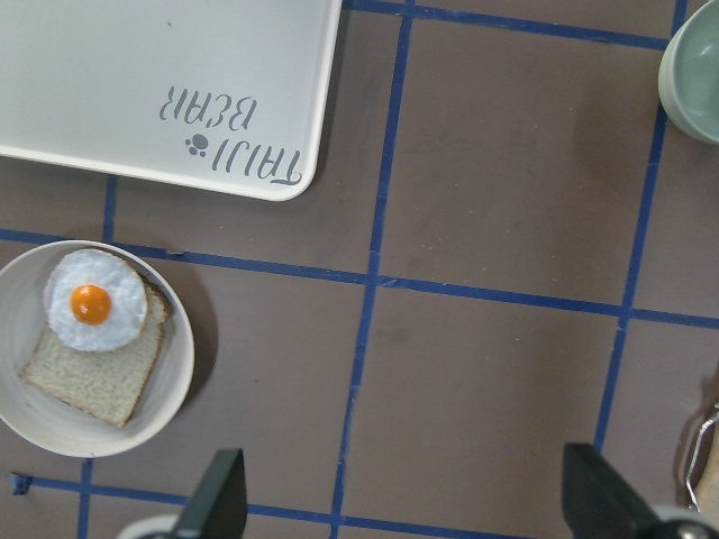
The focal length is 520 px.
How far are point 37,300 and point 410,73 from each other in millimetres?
398

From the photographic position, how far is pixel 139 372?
18.53 inches

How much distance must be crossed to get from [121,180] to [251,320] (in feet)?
0.566

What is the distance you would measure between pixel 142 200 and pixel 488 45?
33.8 centimetres

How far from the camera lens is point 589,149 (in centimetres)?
46.4

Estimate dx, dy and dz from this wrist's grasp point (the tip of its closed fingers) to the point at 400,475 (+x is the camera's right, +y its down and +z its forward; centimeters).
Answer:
(2.2, 14.2, 34.0)

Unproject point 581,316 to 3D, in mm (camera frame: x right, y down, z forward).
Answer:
(199, 46, 481)

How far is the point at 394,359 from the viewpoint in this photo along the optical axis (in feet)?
1.596

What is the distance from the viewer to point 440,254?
1.559 ft

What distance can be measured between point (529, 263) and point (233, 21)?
34.0 cm

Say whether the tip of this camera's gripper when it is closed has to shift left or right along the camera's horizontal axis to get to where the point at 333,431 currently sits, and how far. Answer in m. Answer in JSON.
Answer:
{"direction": "left", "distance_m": 0.042}

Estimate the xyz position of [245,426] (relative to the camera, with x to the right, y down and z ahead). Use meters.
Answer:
(-0.115, 0.153, 0.495)

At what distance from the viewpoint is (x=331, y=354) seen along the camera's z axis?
48.6cm

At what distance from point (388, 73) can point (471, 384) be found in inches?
11.58

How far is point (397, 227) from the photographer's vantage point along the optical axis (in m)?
0.472

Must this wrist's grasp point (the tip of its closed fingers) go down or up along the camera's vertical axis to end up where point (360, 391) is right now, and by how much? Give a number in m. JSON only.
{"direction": "down", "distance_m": 0.058}

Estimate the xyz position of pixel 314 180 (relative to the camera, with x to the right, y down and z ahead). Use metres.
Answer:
(-0.047, -0.077, 0.468)

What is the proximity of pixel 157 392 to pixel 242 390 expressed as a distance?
0.254 ft

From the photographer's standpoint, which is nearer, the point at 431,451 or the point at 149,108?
the point at 149,108

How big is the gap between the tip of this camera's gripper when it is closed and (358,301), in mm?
323

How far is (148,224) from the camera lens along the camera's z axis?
0.474m

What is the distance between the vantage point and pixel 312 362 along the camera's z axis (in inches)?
19.19

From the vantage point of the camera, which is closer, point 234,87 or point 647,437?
point 234,87

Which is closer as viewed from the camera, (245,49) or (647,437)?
(245,49)

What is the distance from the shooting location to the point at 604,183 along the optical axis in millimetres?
467
